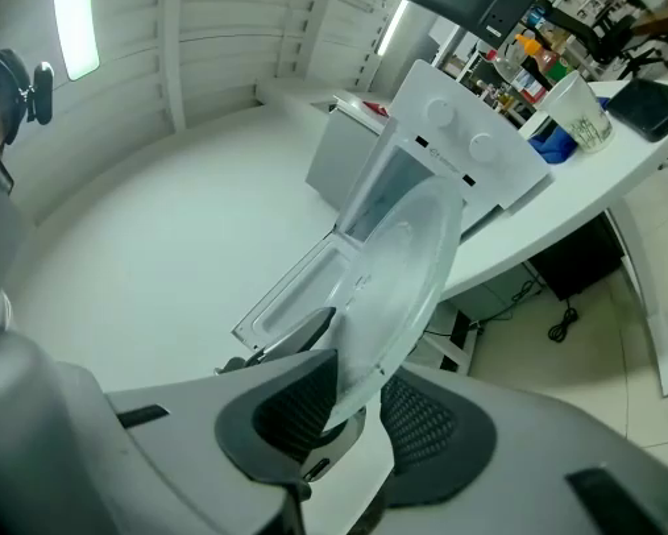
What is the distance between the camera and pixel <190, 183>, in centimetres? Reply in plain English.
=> From the viewpoint of this photo, pixel <190, 183> is 119.1 cm away.
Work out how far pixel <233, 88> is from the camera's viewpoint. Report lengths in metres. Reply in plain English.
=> The z-distance from the camera to pixel <233, 88> is 1.606 m.
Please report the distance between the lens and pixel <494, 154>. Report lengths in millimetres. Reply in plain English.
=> Relative to the camera, pixel <494, 154> sits at a depth of 198 mm.
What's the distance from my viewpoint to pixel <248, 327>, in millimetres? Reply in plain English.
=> The z-distance from the camera to pixel <248, 327> is 408 mm.
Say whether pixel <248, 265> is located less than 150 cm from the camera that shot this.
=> Yep.
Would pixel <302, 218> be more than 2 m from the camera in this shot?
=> Nope.
